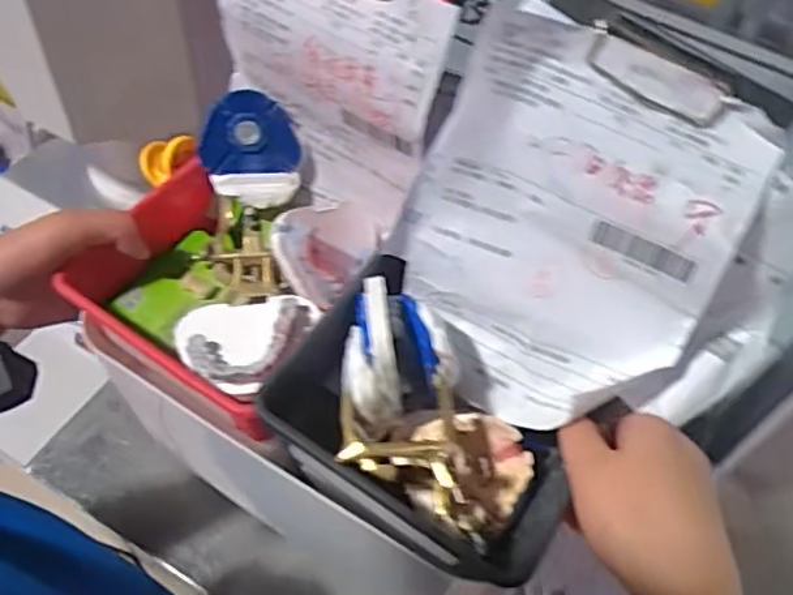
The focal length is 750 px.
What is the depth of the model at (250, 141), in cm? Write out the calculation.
Edges: (250, 88), (250, 207)
Actual span ≈ 7.7 cm
Apparent span = 207 - 88 = 119 px
Depth = focal length × actual span / apparent span = 750 × 7.7 / 119 = 48.5 cm
